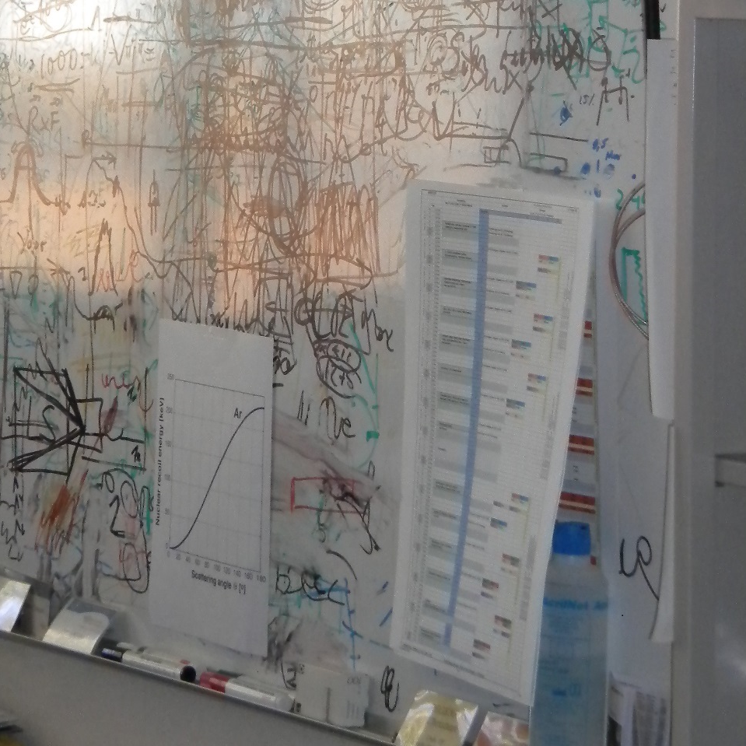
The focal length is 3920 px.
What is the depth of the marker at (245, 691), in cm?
373.0
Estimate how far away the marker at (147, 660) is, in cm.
386.8
